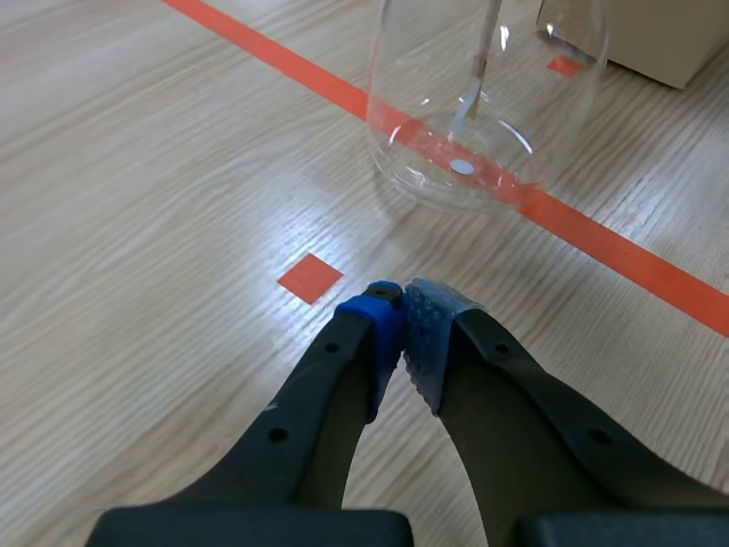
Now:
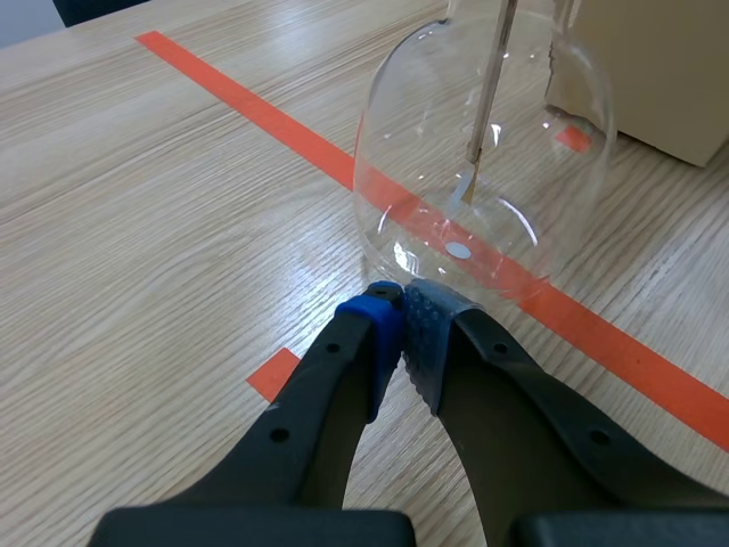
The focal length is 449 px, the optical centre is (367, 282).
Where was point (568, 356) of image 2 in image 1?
[564, 252]
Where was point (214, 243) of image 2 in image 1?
[232, 166]
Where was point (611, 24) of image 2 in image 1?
out of view
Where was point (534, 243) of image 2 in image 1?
[531, 158]
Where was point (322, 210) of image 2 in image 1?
[332, 134]
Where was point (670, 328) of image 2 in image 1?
[652, 227]
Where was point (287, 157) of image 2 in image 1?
[292, 88]
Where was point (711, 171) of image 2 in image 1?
[690, 92]
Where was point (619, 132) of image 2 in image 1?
[605, 60]
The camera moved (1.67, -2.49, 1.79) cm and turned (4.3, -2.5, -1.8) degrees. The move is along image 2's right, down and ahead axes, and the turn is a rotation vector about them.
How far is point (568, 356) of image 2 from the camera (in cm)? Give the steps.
Match in image 1: (564, 252)
Lens distortion: small
With the camera's turn undone = (564, 252) rotated by (-4.3, 2.5, 1.8) degrees = (588, 292)
Disparity in y = 292 − 356 = -64 px
Pixels from centre = 292 − 282 = 10 px
Depth = (focal length × move down − pixels from centre × move ahead) / disparity = (449 × (-2.49) − 10 × 1.79) / (-64) = (-1118.01 − 17.9) / (-64) = -1135.91 / (-64) = 17.7 cm
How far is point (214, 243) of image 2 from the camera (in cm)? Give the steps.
Match in image 1: (232, 166)
Lens distortion: small
With the camera's turn undone = (232, 166) rotated by (-4.3, 2.5, 1.8) degrees = (258, 199)
Disparity in x = 258 − 214 = 44 px
Pixels from centre = 258 − 367 = -109 px
Depth = (focal length × move right − pixels from centre × move ahead) / disparity = (449 × 1.67 − (-109) × 1.79) / 44 = (749.83 − (-195.11)) / 44 = 944.94 / 44 = 21.5 cm
